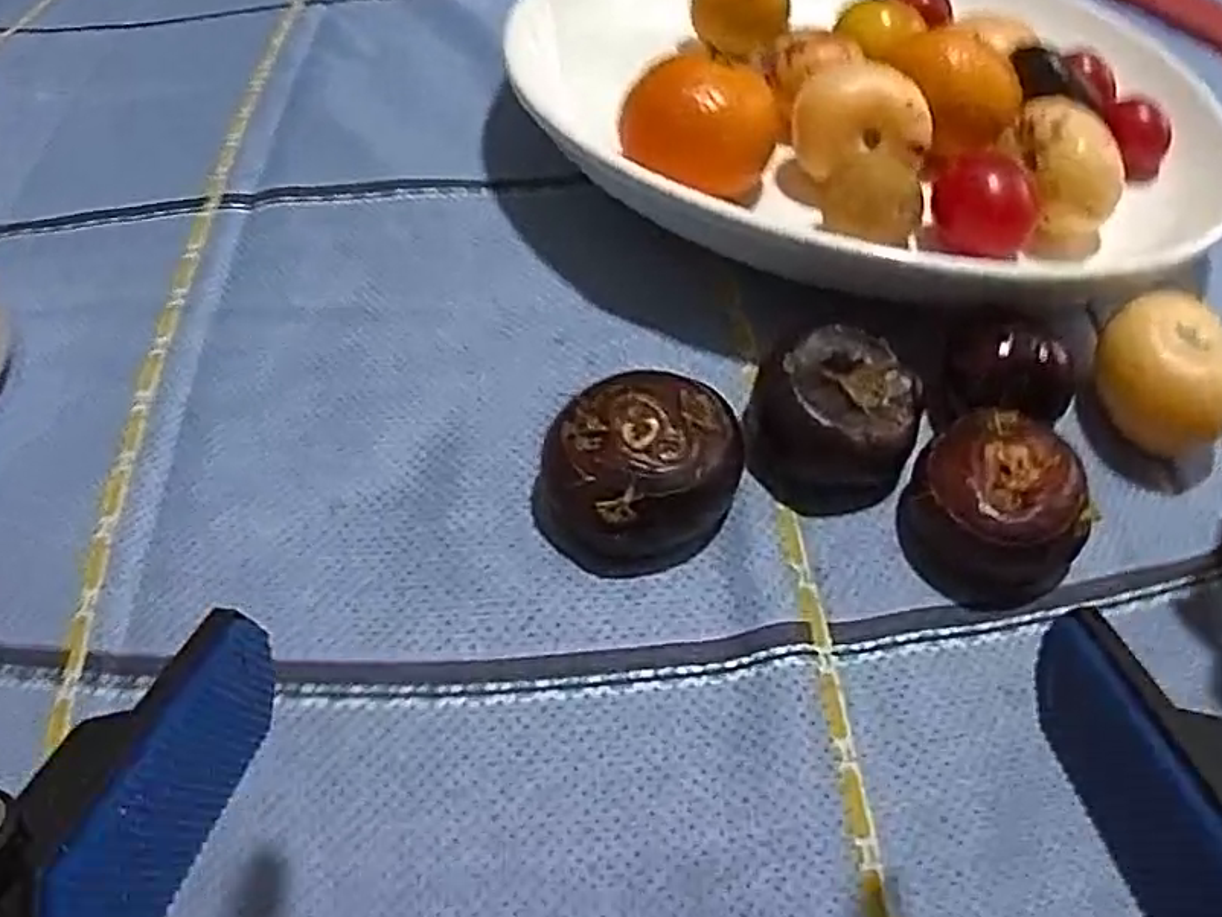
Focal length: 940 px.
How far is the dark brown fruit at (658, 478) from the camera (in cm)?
19.5
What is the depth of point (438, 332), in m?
0.240
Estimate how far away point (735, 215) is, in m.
0.215
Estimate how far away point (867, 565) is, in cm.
19.5
